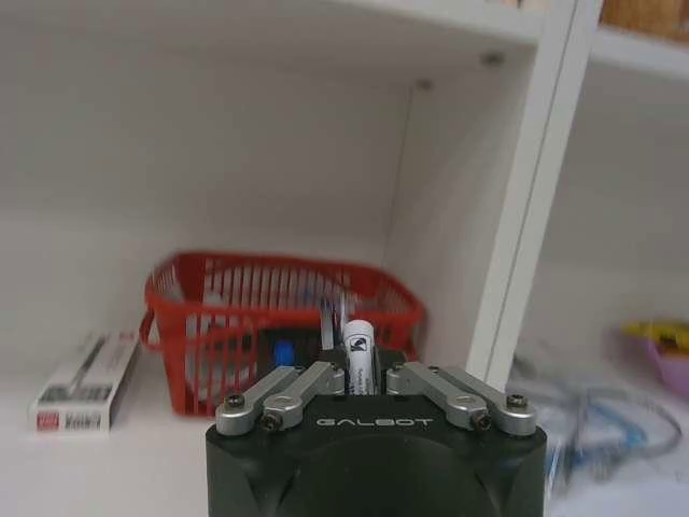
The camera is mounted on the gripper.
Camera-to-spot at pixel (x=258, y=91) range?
About 18.2 inches
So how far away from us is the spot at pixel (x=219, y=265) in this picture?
About 19.2 inches
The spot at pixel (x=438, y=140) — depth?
About 16.0 inches
